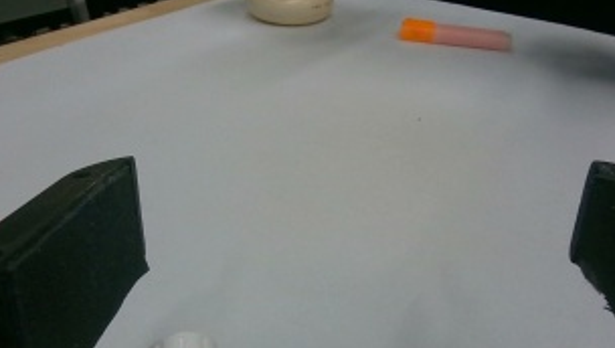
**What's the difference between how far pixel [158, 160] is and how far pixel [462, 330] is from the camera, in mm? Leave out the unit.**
90

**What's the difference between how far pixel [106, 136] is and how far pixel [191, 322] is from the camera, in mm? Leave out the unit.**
112

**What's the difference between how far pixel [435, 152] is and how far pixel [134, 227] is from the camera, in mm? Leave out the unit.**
211

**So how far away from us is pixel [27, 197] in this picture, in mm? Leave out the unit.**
245

